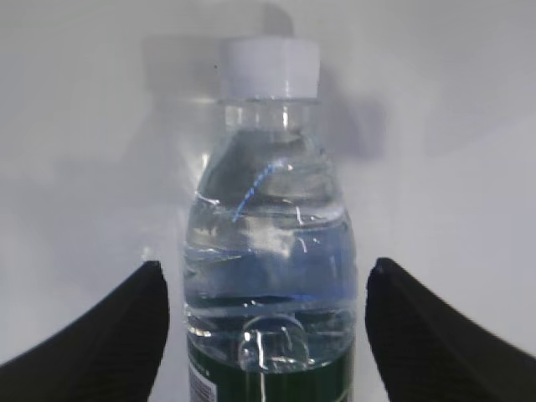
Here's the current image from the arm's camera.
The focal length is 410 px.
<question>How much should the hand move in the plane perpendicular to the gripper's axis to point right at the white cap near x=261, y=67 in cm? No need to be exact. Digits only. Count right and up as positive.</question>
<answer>(+0, +5)</answer>
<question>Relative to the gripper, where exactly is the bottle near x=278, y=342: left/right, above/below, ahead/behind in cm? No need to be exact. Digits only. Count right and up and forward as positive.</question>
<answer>(+0, -2, -1)</answer>
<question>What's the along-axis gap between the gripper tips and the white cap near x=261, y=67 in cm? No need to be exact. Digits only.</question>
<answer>6</answer>
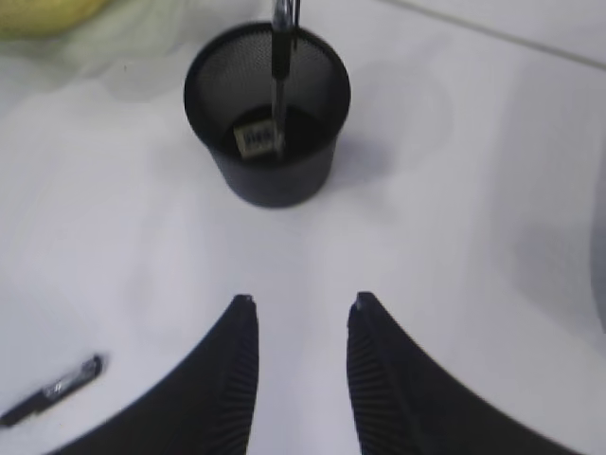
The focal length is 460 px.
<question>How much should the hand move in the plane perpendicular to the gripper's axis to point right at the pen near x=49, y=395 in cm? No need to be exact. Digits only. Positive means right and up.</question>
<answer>(-15, -15)</answer>
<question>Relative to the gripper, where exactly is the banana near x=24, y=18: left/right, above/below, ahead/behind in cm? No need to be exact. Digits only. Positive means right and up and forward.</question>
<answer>(-18, +6, +25)</answer>
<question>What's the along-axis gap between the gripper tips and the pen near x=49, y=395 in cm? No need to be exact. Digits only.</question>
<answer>12</answer>
